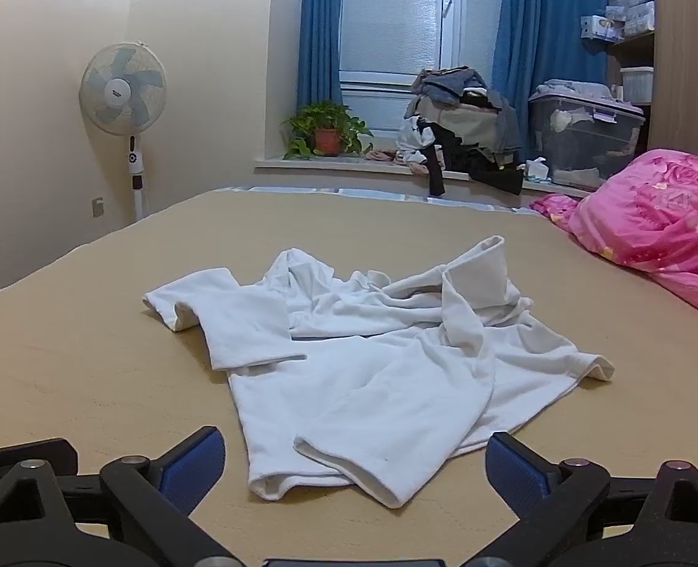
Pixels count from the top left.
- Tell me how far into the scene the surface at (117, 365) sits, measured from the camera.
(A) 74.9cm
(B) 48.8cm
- (B) 48.8cm
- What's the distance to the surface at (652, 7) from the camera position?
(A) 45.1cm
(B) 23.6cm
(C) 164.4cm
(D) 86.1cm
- (C) 164.4cm
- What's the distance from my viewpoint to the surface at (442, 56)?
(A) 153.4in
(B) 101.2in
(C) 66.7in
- (B) 101.2in
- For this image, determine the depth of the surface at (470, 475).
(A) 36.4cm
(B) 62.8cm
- (A) 36.4cm
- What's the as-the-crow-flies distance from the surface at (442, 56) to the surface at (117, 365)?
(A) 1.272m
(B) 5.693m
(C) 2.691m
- (C) 2.691m
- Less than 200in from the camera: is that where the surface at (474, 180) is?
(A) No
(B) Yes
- (B) Yes
